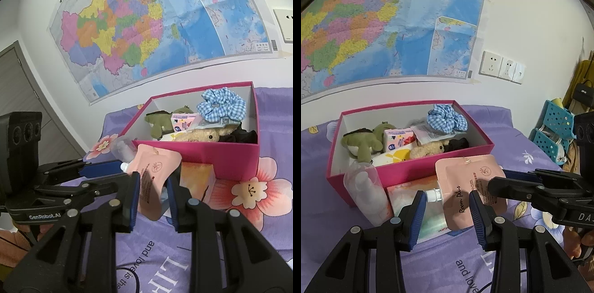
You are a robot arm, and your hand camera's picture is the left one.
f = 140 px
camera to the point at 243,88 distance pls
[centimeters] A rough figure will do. 21 cm.
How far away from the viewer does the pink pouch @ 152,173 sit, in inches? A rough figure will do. 5 in.
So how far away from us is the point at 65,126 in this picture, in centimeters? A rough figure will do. 132 cm.
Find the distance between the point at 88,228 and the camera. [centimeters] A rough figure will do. 6 cm.
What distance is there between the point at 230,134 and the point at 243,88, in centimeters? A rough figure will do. 11 cm.
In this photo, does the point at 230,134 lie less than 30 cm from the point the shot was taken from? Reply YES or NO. YES.
